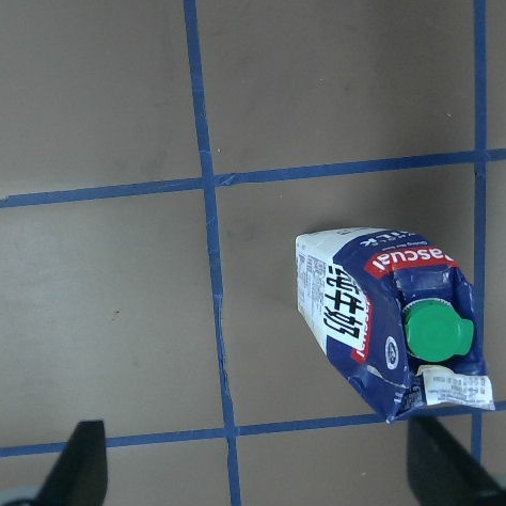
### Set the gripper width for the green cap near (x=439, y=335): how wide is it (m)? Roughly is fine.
0.03 m

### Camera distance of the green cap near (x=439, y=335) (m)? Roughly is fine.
0.26 m

